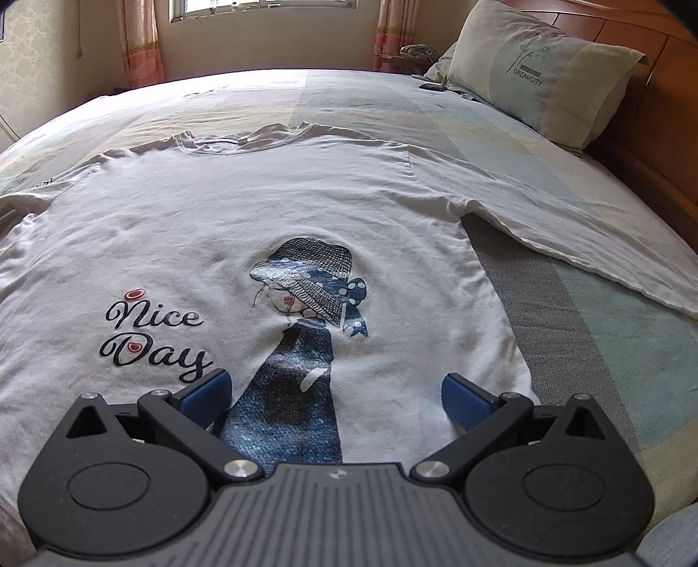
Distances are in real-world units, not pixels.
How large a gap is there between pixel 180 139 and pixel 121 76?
255.3 cm

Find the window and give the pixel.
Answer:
(261, 6)

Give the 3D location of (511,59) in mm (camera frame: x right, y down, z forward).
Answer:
(460, -632, 588)

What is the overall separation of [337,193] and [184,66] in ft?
8.47

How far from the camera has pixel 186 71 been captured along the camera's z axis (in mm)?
1846

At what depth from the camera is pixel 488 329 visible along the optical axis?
175 mm

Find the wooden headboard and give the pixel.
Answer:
(645, 57)

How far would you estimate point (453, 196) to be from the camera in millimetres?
258

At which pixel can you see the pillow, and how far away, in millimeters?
(541, 70), 515 millimeters

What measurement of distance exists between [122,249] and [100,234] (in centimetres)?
4.6

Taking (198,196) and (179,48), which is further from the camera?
(179,48)

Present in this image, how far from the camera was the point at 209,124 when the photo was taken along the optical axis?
1.458 ft

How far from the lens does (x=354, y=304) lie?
0.19 metres

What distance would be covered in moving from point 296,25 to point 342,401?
8.513 ft

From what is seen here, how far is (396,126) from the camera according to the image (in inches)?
17.86

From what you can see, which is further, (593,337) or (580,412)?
(593,337)

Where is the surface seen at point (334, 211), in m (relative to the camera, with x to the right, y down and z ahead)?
(-0.002, -0.070, 0.251)

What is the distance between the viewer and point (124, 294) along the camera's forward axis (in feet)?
0.59

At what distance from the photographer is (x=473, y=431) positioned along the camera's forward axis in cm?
6.9

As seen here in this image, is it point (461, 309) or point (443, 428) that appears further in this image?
point (461, 309)
